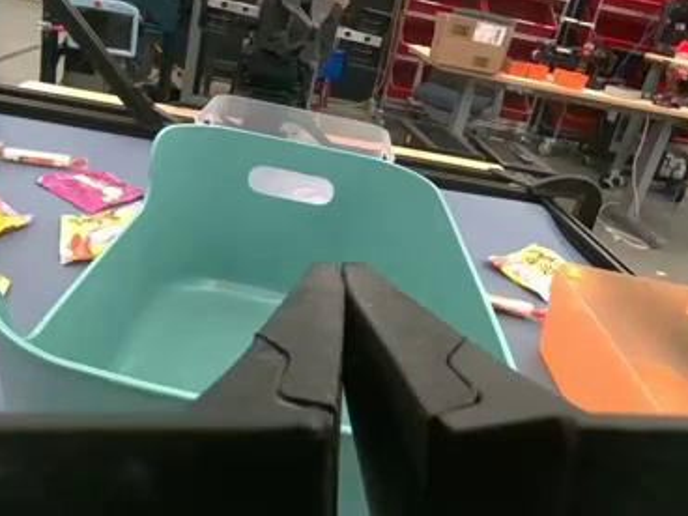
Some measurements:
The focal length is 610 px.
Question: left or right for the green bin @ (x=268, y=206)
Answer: Going by the photo, left.

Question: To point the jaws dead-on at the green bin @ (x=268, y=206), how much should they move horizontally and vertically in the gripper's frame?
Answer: Shift 2.4 centimeters left and 11.0 centimeters down.

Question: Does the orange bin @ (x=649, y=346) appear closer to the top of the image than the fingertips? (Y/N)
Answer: N.

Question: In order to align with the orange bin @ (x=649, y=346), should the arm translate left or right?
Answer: For the orange bin @ (x=649, y=346), it's right.

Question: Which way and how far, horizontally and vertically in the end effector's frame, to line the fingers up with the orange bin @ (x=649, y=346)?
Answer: Move 26.3 centimeters right and 22.0 centimeters down.

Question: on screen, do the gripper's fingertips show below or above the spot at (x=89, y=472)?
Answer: In the frame, the gripper's fingertips are above the spot at (x=89, y=472).

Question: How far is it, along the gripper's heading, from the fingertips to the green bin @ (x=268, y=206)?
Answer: Approx. 29.8 centimeters.

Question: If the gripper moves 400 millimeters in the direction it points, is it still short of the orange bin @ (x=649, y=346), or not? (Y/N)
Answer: N

